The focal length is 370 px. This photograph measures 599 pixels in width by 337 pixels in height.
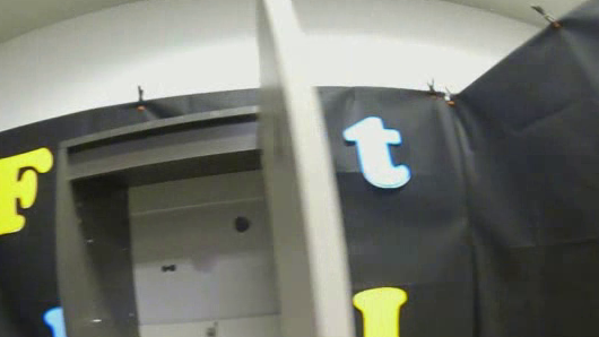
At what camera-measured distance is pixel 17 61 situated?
1.12 m

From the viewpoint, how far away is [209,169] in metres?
0.65

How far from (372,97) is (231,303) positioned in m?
0.88

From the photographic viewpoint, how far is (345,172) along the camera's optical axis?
1.09 m

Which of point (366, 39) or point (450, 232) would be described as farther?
point (366, 39)

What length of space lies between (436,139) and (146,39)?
108.2cm

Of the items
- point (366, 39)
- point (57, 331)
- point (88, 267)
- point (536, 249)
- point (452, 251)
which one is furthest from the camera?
point (366, 39)

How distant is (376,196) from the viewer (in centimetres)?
108.3

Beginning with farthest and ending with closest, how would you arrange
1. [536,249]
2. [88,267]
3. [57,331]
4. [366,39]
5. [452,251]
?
[366,39], [452,251], [536,249], [57,331], [88,267]

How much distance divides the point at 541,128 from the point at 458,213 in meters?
0.42

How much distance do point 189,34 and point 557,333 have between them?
5.166ft

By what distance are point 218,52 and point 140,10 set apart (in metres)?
0.45

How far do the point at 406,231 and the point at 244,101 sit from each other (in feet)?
2.10

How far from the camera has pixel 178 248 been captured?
2.405 feet

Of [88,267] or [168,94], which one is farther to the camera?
[168,94]

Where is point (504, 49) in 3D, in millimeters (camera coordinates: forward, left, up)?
(1502, -961, 731)

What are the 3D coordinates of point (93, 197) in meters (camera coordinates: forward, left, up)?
(0.578, 0.357, -0.039)

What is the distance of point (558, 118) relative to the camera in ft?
2.69

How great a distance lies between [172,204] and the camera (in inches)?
29.22

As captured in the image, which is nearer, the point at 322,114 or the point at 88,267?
the point at 88,267

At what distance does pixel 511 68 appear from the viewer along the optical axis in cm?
98.0

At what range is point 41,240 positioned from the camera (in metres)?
0.78

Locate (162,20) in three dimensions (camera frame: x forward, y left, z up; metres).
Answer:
(1.264, 0.486, 0.689)
